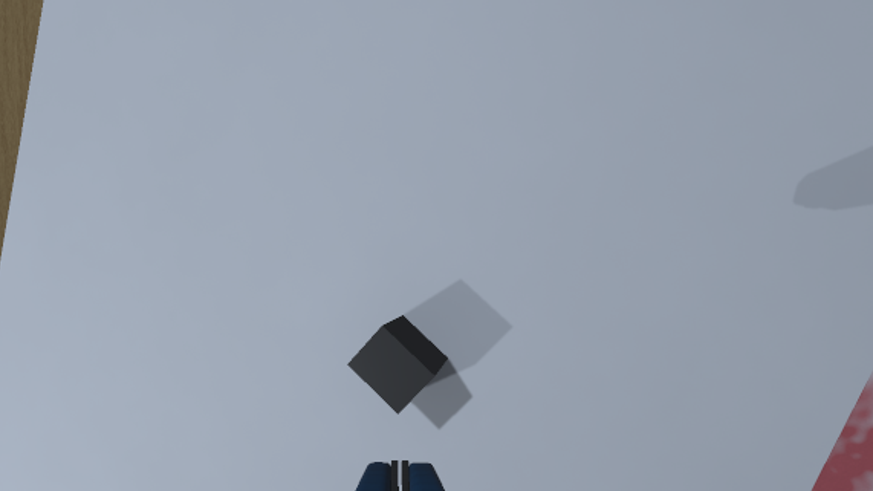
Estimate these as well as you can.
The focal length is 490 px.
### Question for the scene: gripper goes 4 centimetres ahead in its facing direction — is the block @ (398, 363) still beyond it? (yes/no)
yes

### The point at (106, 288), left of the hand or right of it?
left

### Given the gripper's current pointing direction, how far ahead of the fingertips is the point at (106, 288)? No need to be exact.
18 centimetres

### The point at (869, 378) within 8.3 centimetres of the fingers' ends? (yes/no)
no

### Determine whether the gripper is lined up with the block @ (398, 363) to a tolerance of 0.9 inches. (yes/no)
yes

